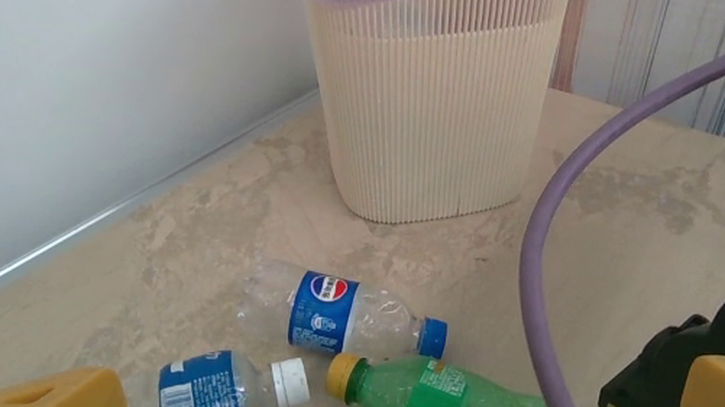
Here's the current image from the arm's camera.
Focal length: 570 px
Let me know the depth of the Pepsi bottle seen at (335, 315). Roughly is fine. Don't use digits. Forty centimetres
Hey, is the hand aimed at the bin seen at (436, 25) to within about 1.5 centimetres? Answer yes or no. No
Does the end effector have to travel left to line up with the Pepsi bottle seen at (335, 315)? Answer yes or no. Yes
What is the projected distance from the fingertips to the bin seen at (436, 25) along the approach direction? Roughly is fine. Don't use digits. Thirty-seven centimetres
